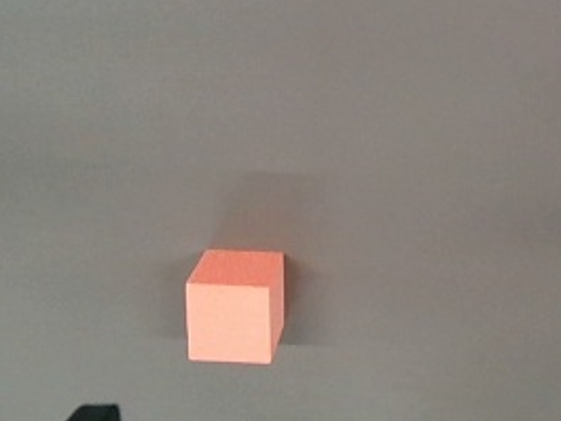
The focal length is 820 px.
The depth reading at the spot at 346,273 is 65.1 centimeters.
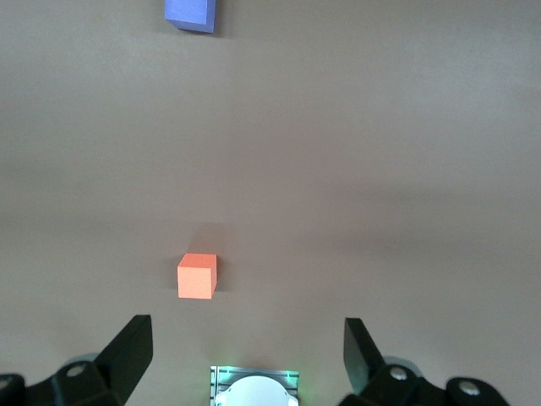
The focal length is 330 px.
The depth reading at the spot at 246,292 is 66.2 centimeters.
